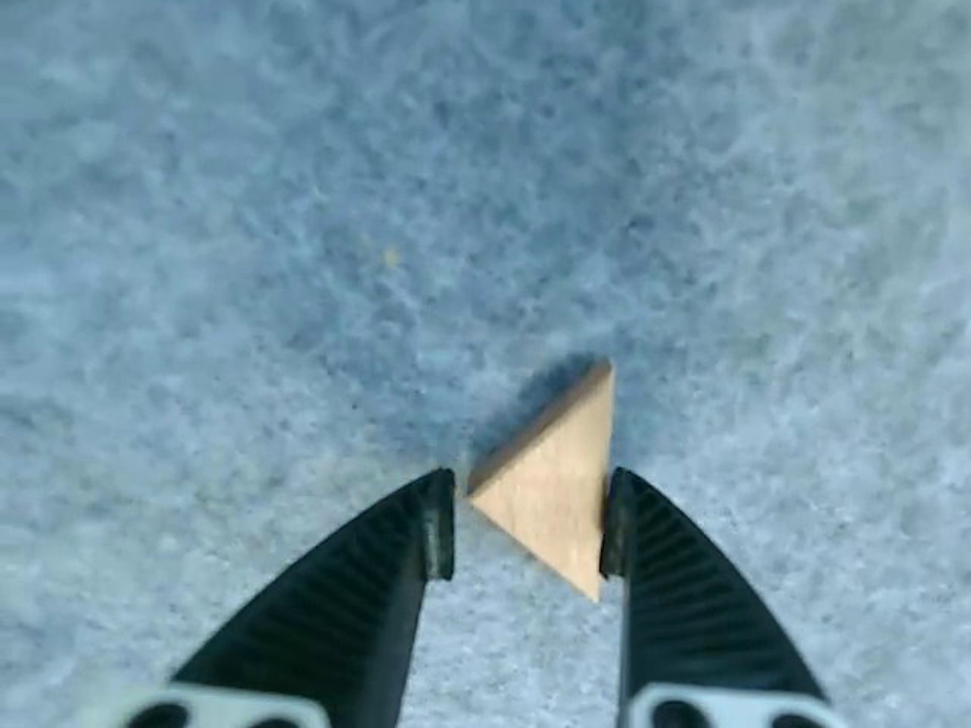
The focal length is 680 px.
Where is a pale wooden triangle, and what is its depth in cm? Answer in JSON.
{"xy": [554, 470], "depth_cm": 11.6}
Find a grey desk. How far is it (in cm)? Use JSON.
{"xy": [228, 228], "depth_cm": 10.7}
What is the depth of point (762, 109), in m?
0.103
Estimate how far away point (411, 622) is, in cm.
10.3
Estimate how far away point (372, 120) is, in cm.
10.2
